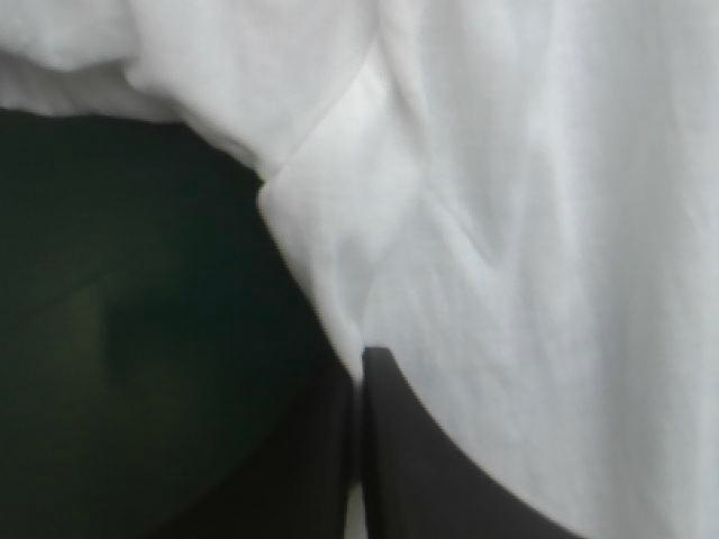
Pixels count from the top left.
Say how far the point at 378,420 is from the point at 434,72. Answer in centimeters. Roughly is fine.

7

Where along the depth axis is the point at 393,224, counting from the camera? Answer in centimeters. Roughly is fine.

11

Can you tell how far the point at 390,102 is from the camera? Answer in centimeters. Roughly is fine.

11

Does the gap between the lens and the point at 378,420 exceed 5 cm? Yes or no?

yes

